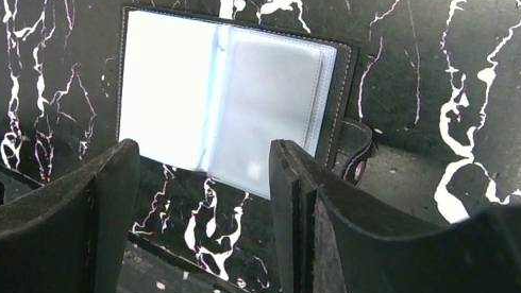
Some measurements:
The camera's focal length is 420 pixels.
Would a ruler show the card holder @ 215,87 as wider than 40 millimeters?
yep
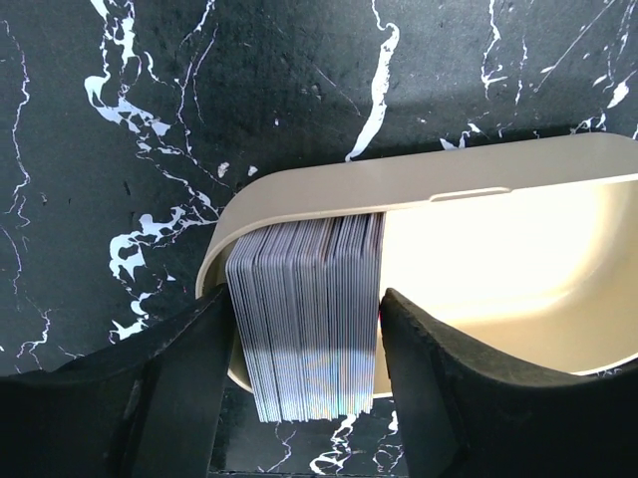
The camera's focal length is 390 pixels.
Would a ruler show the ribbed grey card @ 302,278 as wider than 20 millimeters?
yep
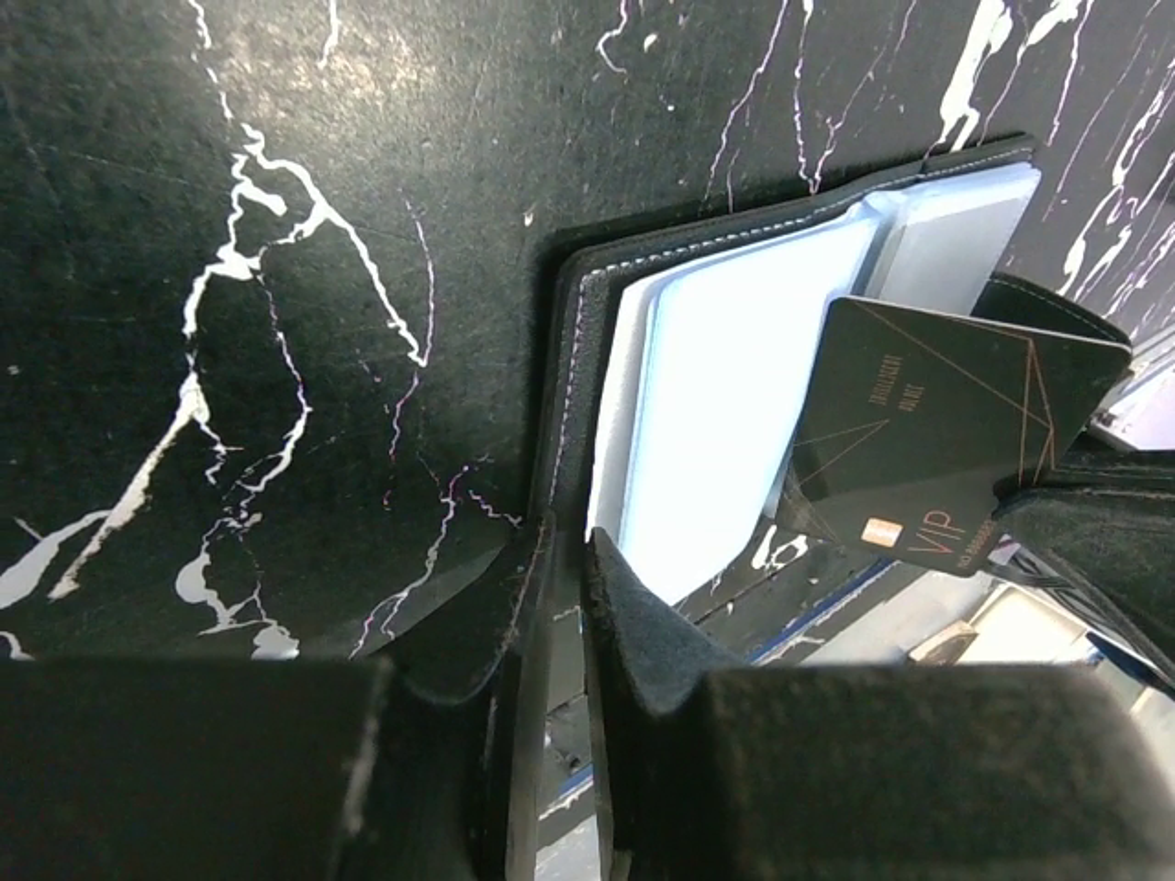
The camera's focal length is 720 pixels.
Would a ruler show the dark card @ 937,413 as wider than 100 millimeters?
nope
